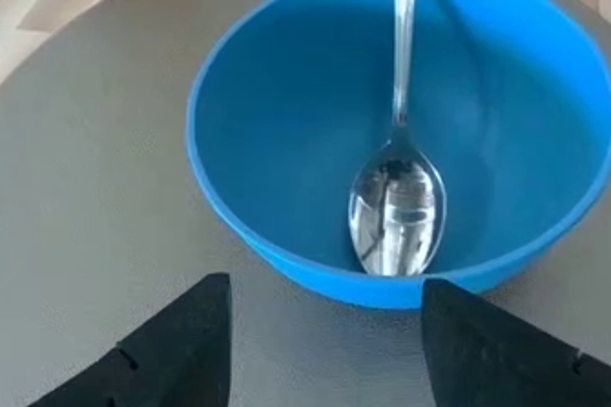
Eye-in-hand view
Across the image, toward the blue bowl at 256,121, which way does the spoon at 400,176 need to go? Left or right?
Left.
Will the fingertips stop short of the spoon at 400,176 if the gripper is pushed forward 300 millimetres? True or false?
False.
